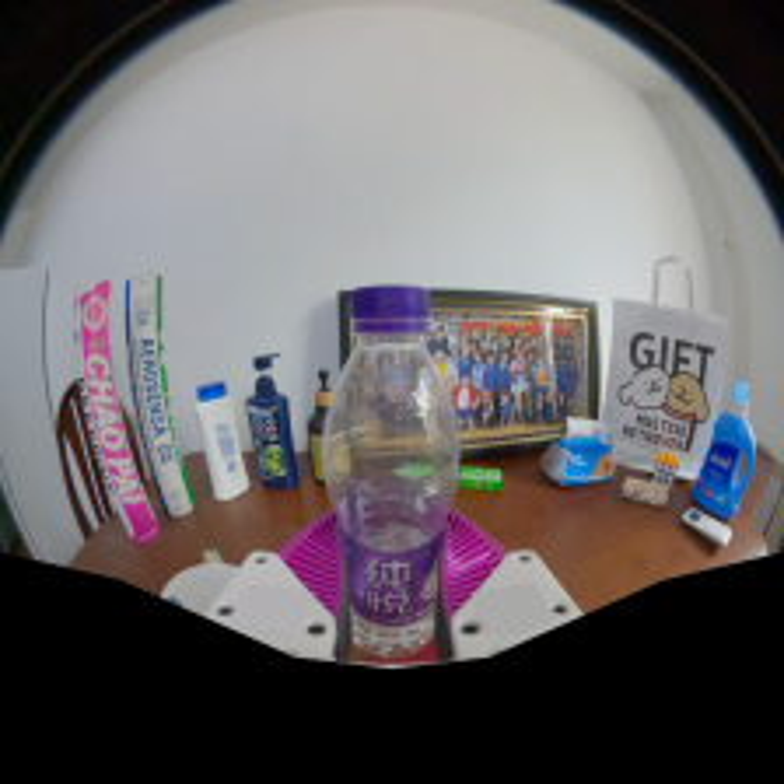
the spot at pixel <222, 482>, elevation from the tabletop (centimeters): 3.5
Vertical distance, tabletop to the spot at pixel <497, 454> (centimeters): 0.0
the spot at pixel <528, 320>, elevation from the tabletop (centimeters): 29.2
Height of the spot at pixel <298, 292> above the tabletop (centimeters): 35.4
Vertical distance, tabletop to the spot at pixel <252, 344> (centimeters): 25.0
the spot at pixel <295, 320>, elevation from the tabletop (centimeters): 29.6
